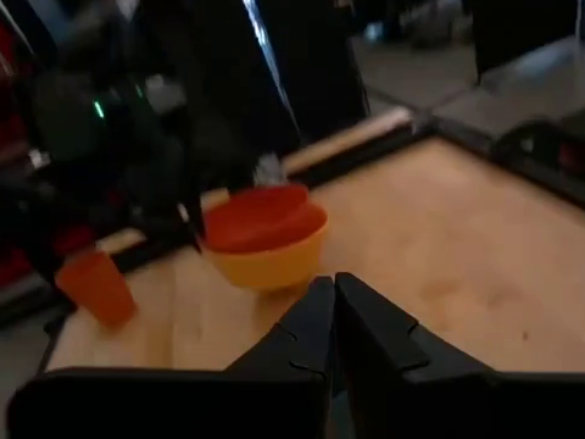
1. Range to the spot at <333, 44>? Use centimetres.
Roughly 259.3 cm from the viewpoint.
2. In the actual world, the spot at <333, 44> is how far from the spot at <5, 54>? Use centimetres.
Around 181.6 cm, point to point.
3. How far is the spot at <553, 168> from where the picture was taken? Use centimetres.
The spot at <553, 168> sits about 55.3 cm away.
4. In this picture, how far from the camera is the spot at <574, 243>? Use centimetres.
Its depth is about 43.5 cm.
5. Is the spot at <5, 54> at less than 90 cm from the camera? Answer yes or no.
no
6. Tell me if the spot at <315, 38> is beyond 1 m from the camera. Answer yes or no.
yes
